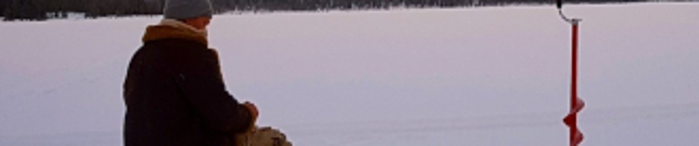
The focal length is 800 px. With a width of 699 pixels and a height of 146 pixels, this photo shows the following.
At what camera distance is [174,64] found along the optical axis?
3310 mm

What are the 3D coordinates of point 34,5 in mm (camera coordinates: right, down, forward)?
(-29172, -6254, 78312)

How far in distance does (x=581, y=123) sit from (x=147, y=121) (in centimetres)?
473

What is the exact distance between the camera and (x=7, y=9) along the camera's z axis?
74810 millimetres

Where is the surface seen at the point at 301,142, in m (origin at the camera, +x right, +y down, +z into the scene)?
(-0.38, 0.57, 6.57)

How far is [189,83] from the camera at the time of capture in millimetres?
3312

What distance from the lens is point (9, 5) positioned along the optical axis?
76.2 m

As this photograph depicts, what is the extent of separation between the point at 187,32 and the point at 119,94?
764cm

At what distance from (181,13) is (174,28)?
18cm

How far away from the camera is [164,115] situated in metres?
3.40

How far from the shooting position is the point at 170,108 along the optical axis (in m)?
3.38

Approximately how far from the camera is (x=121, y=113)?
899cm

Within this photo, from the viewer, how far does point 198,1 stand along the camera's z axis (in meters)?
3.53

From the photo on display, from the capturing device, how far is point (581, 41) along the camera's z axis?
59.4 ft

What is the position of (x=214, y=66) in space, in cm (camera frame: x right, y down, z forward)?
(-55, -2, 338)
